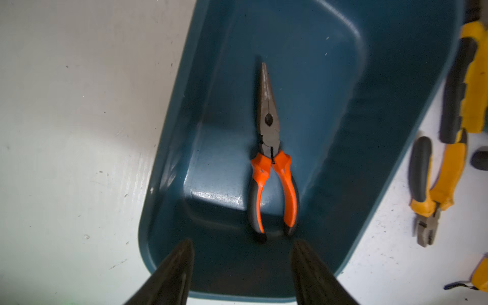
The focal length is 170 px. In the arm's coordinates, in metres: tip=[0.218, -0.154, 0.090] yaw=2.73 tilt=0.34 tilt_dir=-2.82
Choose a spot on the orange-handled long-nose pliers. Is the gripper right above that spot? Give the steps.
Orange-handled long-nose pliers: at (272, 157)
Spot straight below the gripper: (223, 185)
Error right in the picture ≈ 0.045 m
Error up in the picture ≈ 0.029 m
Picture right, in the arm's axes = (cos(yaw), sin(yaw)) = (cos(2.73), sin(2.73)) = (-0.916, 0.400)
Picture up, in the arm's axes = (-sin(yaw), cos(yaw)) = (-0.400, -0.916)
Move = error right × picture right + error up × picture up = 0.045 × (-0.916, 0.400) + 0.029 × (-0.400, -0.916) = (-0.053, -0.009) m
New position = tip + move = (0.218, -0.154) + (-0.053, -0.009) = (0.165, -0.163) m
Distance to move = √((-0.053)² + (-0.009)²) = 0.054 m
Lined up (within 0.02 m)? 0.054 ≥ 0.02, so no
